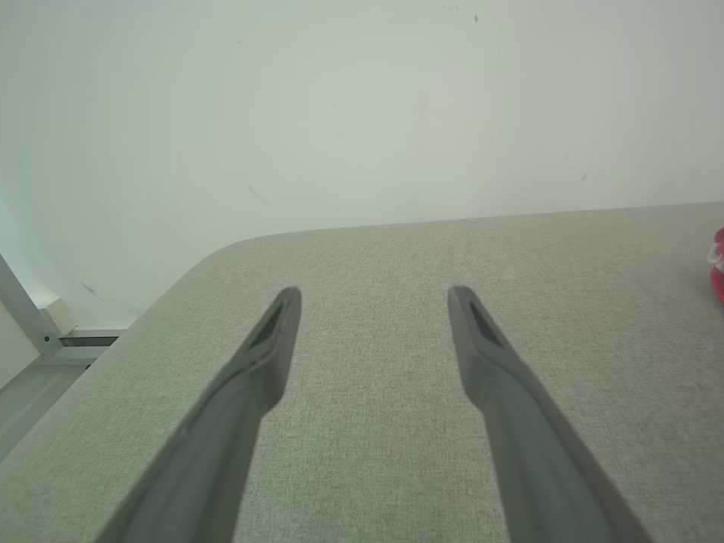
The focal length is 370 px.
Checking: how far is the spot at column 156, row 207 from my camera right now in cm? Roughly is fine.
~74cm
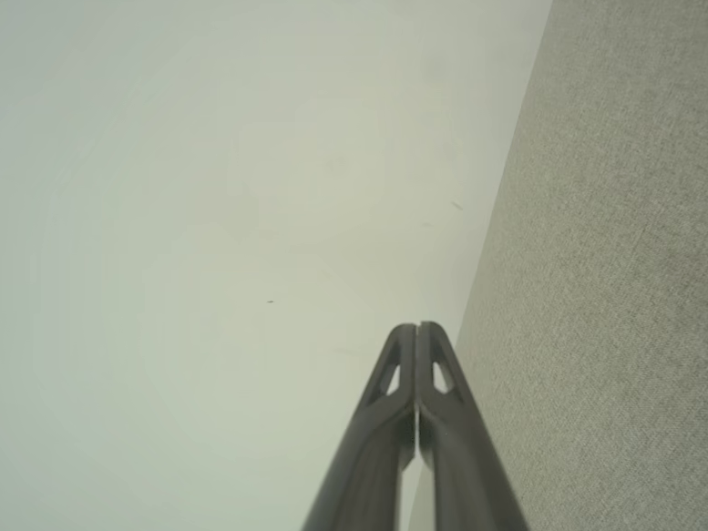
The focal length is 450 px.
Checking: how far is the spot at column 608, row 422 from my camera right now in cm? Roughly is fine.
~19cm
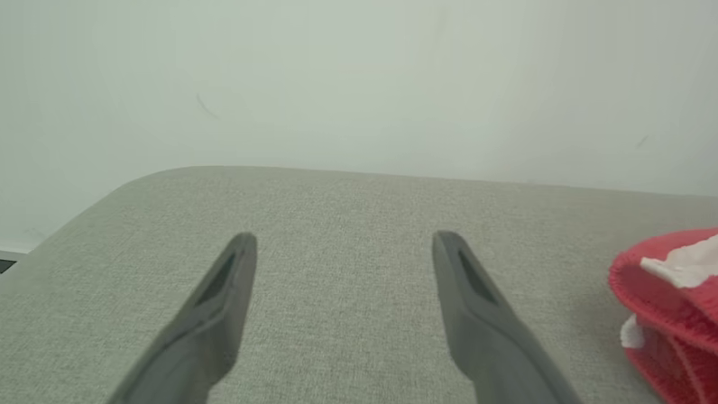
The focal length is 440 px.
Checking: how far is the spot at column 270, row 191 from my camera right now in cm? Roughly is fine.
~42cm
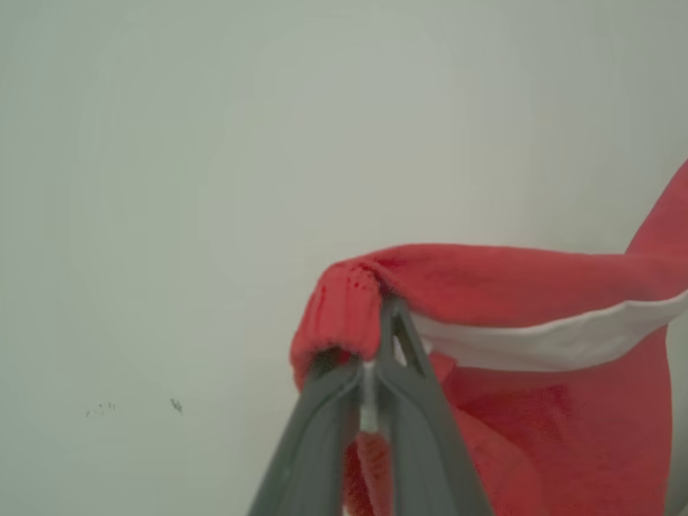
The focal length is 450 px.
Checking: how far is the spot at column 160, row 162 from my camera right now in cm? Roughly is fine.
~29cm
